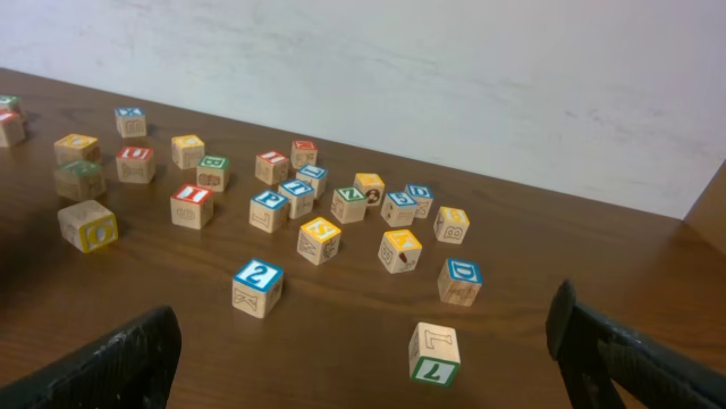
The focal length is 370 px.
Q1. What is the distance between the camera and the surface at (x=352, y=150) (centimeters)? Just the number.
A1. 60.2

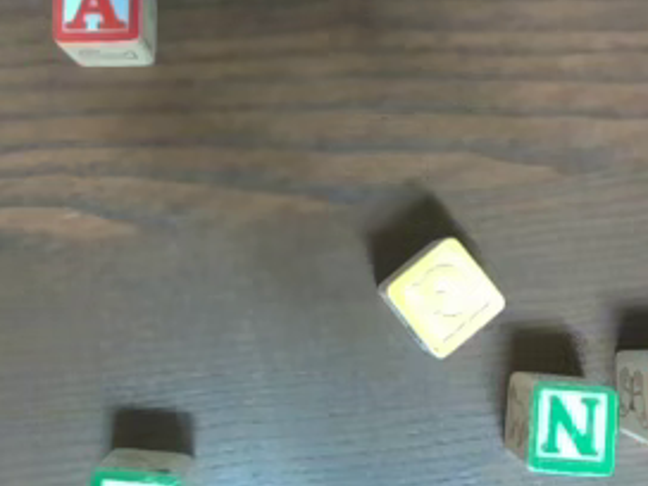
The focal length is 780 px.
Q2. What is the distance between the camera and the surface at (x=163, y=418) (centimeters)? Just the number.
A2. 28.7

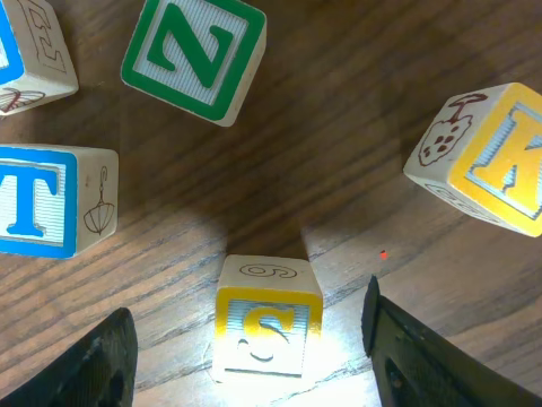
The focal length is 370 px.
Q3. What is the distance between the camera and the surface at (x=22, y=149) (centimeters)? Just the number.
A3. 9.2

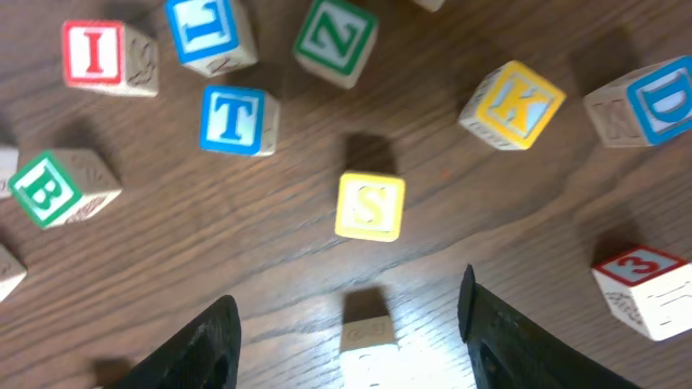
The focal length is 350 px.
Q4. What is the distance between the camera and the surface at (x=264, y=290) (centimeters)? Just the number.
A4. 20.4

